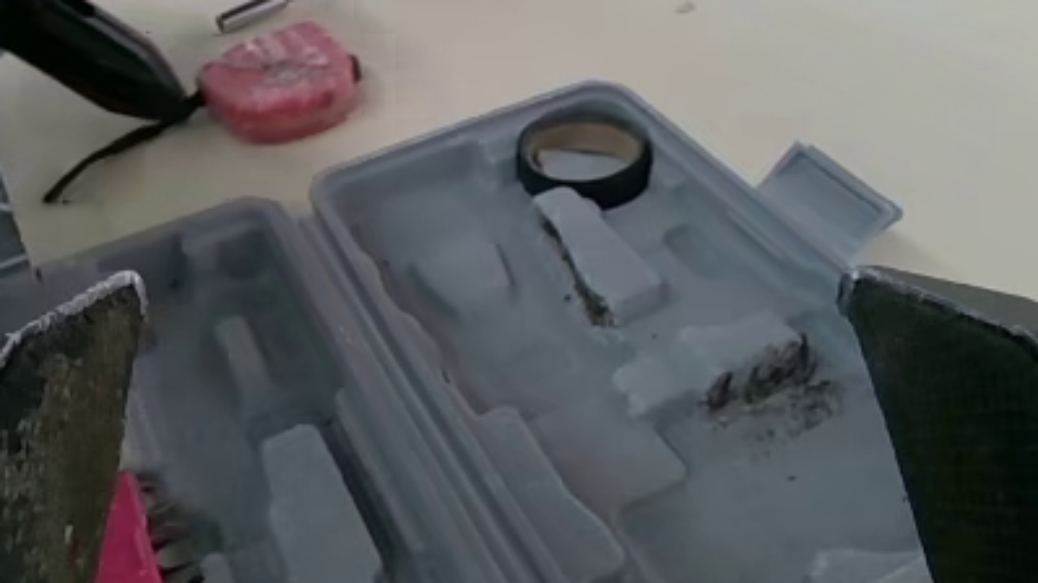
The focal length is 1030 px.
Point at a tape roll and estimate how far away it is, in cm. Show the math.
Location: (584, 131)
Opposite edges: (520, 143), (647, 168)
Size in the image = √((647 − 520)² + (168 − 143)²) = 129 px
Real size ≈ 4.3 cm
Depth = focal length × real size / size in the image = 1030 × 4.3 / 129 = 34.3 cm
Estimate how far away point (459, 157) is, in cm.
34.4
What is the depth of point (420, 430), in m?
0.254
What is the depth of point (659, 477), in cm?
24.5
